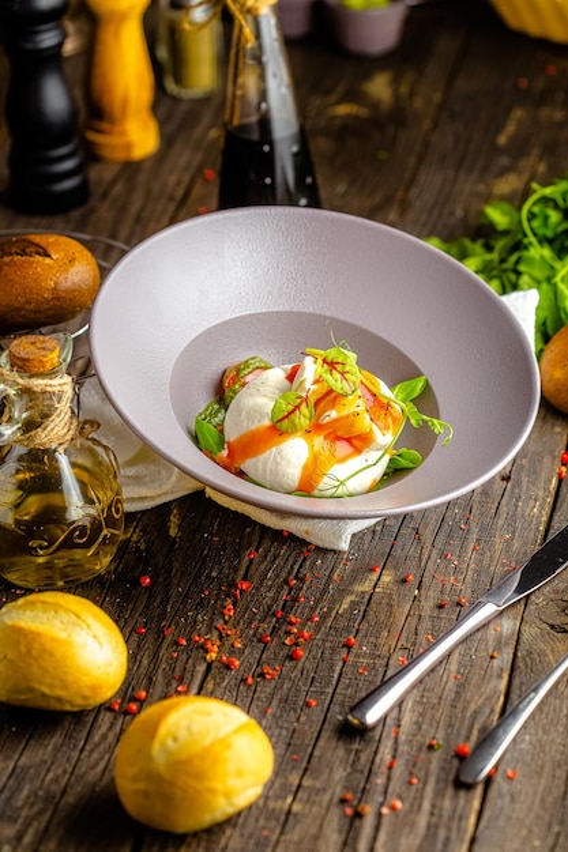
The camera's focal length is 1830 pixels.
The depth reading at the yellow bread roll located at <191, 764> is 87.0 cm.
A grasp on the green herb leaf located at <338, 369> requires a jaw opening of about 2.2 cm.
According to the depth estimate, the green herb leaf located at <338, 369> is 101.4 cm from the camera.
